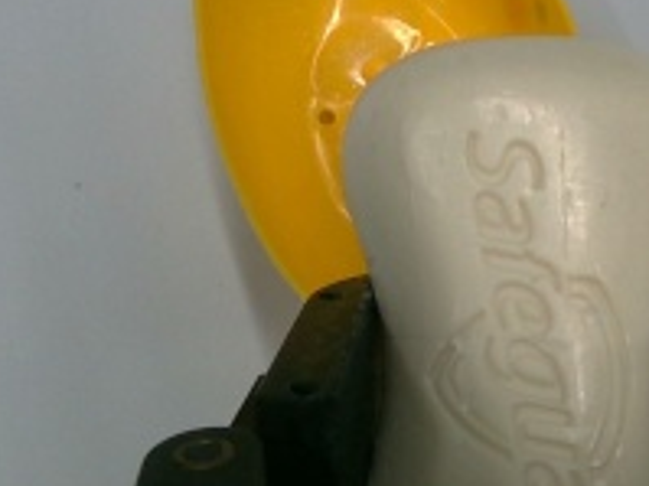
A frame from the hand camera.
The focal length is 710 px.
At what distance from the camera does the spot at (1, 115) appear?
Answer:
21.1 centimeters
Need to know if the spot at (275, 396) is further from the camera than the spot at (102, 285).
Answer:
No
Going by depth from the camera, is the spot at (96, 109) the nearer one relative to the spot at (288, 458)?
Answer:
No
